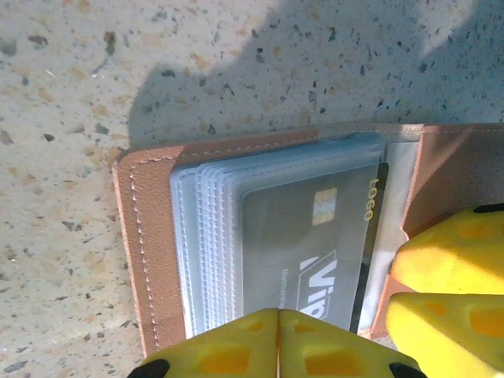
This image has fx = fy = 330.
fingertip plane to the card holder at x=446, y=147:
52 millimeters
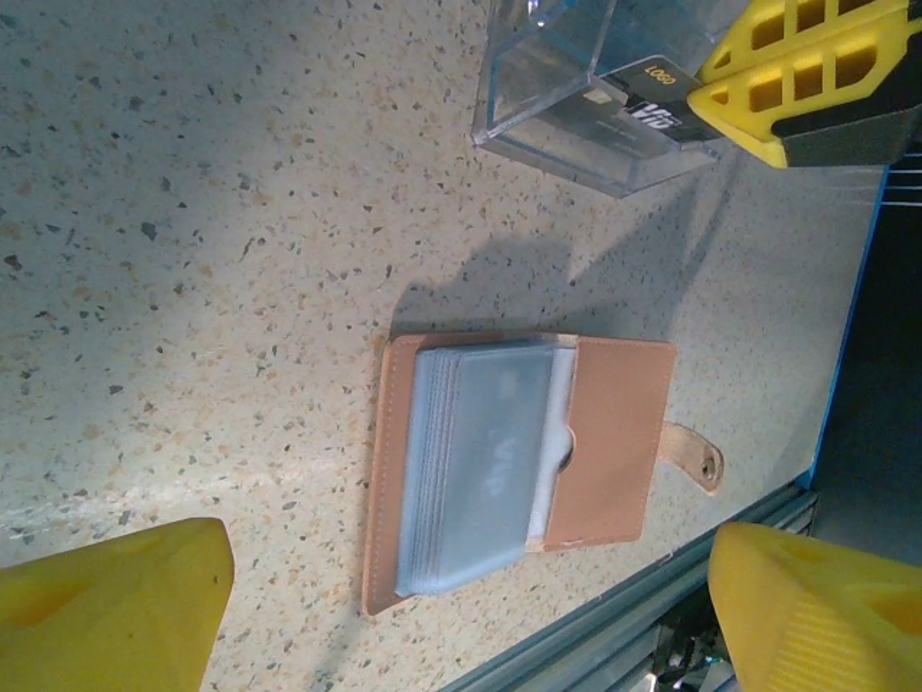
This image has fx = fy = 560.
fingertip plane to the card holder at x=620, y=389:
160 millimeters
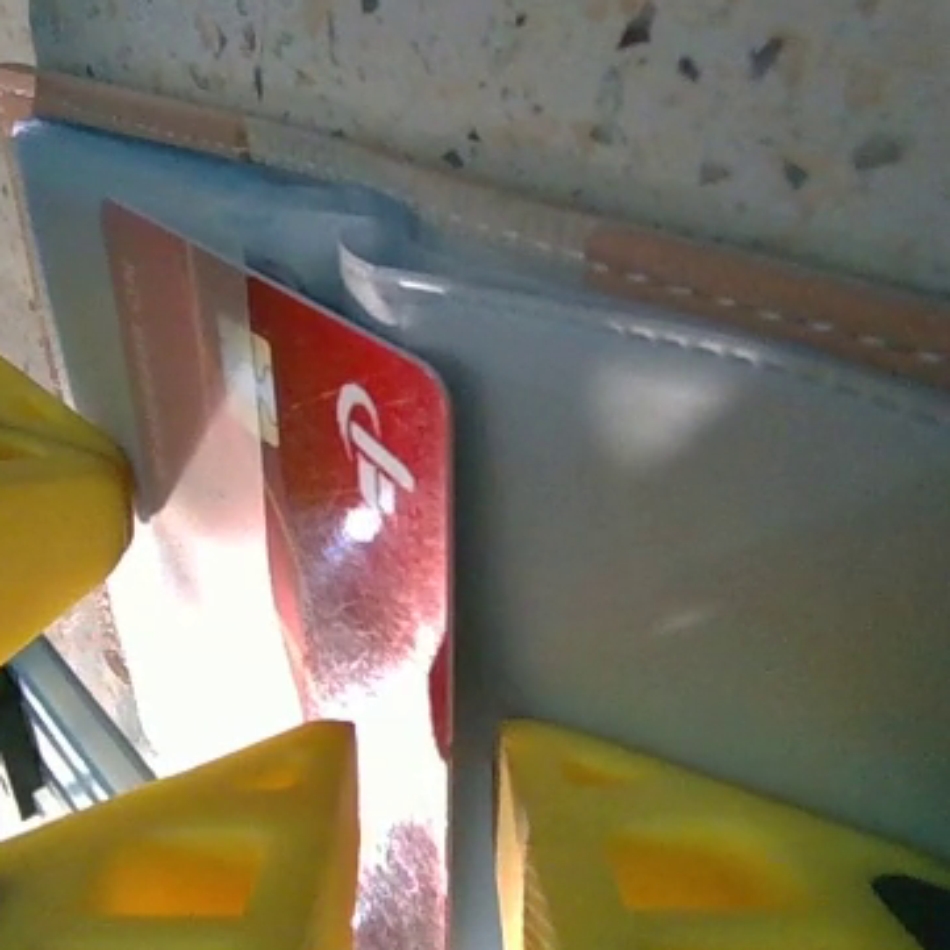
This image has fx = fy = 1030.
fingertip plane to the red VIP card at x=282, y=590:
19 millimeters
